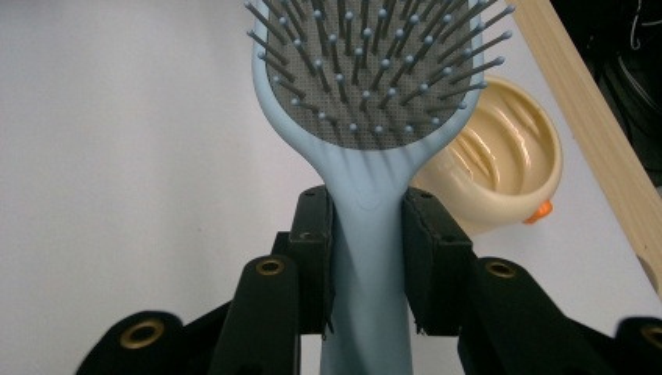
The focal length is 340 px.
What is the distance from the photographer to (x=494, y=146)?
252mm

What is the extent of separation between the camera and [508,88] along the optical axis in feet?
0.73

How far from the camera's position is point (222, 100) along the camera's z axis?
0.946ft

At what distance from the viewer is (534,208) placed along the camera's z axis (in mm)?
198

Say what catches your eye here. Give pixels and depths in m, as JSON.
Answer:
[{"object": "pale blue hairbrush", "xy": [367, 100], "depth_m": 0.085}]

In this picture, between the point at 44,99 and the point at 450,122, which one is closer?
the point at 450,122

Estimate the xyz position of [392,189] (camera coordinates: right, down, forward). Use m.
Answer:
(0.016, 0.001, 0.087)

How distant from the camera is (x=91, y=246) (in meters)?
0.24

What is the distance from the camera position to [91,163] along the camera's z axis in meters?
0.25

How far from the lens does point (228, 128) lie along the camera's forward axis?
0.28 m

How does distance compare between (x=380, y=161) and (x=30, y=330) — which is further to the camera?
(x=30, y=330)

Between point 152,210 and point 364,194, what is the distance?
21.7cm

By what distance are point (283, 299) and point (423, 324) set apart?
33mm

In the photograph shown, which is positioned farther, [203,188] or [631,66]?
[631,66]

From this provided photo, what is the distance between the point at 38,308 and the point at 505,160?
0.34 m

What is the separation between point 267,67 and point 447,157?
0.13 m

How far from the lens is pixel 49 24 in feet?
0.93

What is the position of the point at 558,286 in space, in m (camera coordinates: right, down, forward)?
(0.195, 0.085, 0.288)
